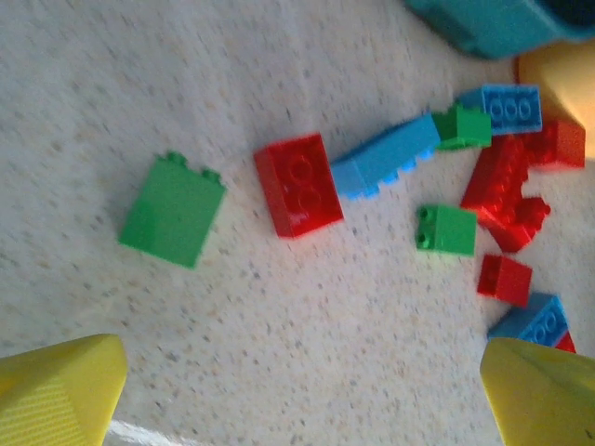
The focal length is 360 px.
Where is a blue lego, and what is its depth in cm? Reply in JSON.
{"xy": [513, 106], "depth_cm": 25.7}
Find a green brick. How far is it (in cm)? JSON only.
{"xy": [463, 127], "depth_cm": 22.0}
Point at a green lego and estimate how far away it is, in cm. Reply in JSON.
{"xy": [170, 218], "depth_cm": 14.7}
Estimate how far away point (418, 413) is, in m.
0.244
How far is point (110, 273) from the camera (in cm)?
16.3
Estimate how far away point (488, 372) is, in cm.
9.0
